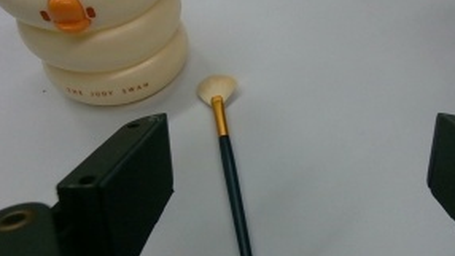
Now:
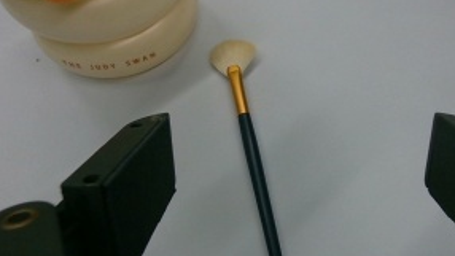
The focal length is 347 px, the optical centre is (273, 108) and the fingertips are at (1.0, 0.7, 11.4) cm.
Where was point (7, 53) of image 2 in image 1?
[16, 85]
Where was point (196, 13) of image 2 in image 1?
[186, 55]
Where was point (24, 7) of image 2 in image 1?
[40, 39]
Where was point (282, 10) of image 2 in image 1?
[263, 52]
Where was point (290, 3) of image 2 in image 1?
[270, 47]
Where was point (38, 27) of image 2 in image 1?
[49, 57]
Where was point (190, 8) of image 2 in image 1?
[180, 49]
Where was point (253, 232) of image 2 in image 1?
[228, 243]
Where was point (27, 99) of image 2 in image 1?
[30, 123]
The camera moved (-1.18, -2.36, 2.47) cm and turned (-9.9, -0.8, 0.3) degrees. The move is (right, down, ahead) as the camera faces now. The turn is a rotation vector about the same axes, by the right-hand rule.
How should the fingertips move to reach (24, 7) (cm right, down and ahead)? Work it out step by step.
Same point in image 1: (40, 39)
Lens distortion: small
Corrected for the turn = (40, 39) rotated by (9.9, 0.8, -0.3) degrees = (35, -24)
Parallax in y = -24 − 7 = -31 px
Pixels from centre = -24 − 108 = -132 px
Depth = (focal length × move down − pixels from centre × move ahead) / parallax = (347 × (-2.36) − (-132) × 2.47) / (-31) = (-818.92 − (-326.04)) / (-31) = -492.88 / (-31) = 15.9 cm
Right of the camera ≈ -11.6 cm
Down from the camera ≈ -4.7 cm
Offset = (right, down, depth) − fingertips = (-11.6, -4.7, 15.9) − (1.0, 0.7, 11.4) = (-12.6, -5.4, 4.5) cm
Would the fingertips close on that exact spot? no
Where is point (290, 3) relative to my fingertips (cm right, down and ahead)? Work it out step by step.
Same point in image 1: (270, 47)
Lens distortion: small
Corrected for the turn = (270, 47) rotated by (9.9, 0.8, -0.3) degrees = (274, -17)
Parallax in y = -17 − 3 = -20 px
Pixels from centre = -17 − 108 = -125 px
Depth = (focal length × move down − pixels from centre × move ahead) / parallax = (347 × (-2.36) − (-125) × 2.47) / (-20) = (-818.92 − (-308.75)) / (-20) = -510.17 / (-20) = 25.5 cm
Right of the camera = (x − centre x) × depth / focal length = (290 − 273) × 25.5 / 347 = 1.2 cm
Down from the camera = (y − centre y) × depth / focal length = (3 − 108) × 25.5 / 347 = -7.7 cm
Offset = (right, down, depth) − fingertips = (1.2, -7.7, 25.5) − (1.0, 0.7, 11.4) = (0.2, -8.4, 14.1) cm
Would the fingertips close on that exact spot? no
